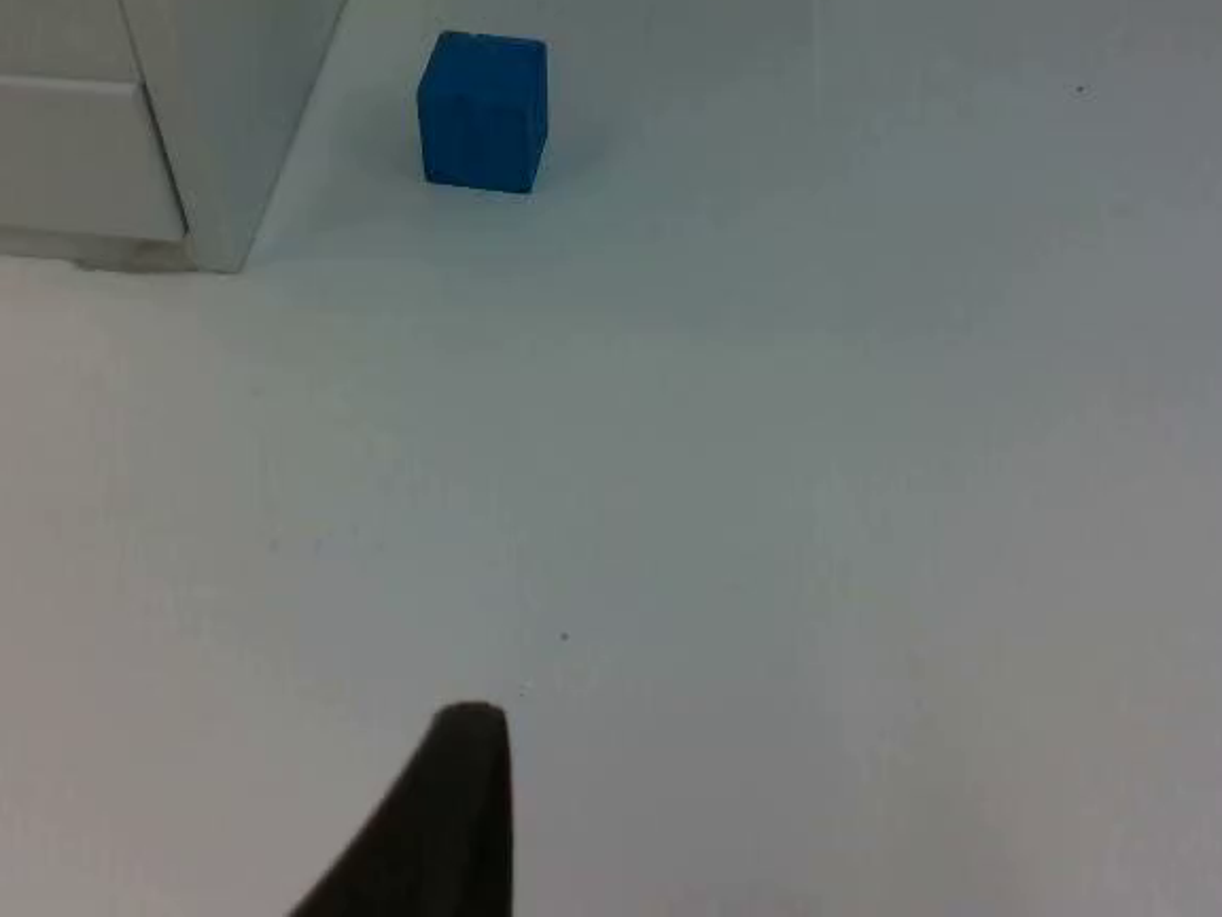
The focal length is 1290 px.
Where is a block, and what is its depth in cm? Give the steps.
Location: (482, 107)
Endpoints: (475, 188), (488, 35)
Size in pixels = √((488 − 475)² + (188 − 35)²) = 154 px
Real size ≈ 6.8 cm
Depth = focal length × real size / size in pixels = 1290 × 6.8 / 154 = 57.0 cm
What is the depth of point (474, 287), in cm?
56.1
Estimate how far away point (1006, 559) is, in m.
0.474
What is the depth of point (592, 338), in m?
0.542
